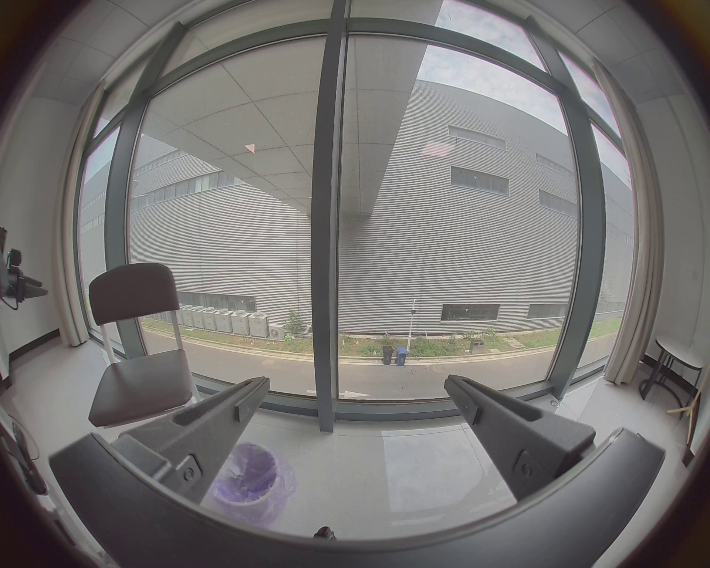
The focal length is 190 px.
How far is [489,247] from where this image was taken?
69.7 cm

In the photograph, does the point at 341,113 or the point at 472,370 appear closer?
the point at 341,113

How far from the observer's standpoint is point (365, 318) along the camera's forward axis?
31.16 inches

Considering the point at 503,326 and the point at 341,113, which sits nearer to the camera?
the point at 341,113

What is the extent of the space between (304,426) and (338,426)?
6.38 inches

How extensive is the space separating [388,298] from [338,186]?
46.3 cm

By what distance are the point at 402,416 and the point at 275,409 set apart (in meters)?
0.643

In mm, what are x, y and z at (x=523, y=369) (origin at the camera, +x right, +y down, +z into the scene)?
(963, 482, 809)

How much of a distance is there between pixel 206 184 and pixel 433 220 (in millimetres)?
1025

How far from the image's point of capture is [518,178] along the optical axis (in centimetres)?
61.9

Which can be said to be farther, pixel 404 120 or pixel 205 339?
pixel 205 339

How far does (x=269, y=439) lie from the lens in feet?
2.241

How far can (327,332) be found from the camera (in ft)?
2.095

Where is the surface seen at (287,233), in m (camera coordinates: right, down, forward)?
(-0.262, -0.203, 0.731)

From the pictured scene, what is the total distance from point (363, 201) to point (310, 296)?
431mm

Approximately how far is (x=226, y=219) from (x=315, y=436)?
1051 mm

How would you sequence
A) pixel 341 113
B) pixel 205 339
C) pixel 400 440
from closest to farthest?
1. pixel 341 113
2. pixel 400 440
3. pixel 205 339

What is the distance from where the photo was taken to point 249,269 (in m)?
0.774

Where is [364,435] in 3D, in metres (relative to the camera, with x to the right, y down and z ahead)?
(0.051, 0.692, 0.741)

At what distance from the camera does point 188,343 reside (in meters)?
0.897

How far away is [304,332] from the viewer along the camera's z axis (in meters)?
0.822

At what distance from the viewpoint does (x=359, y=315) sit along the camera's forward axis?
789mm

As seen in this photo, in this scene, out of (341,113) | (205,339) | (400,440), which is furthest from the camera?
(205,339)
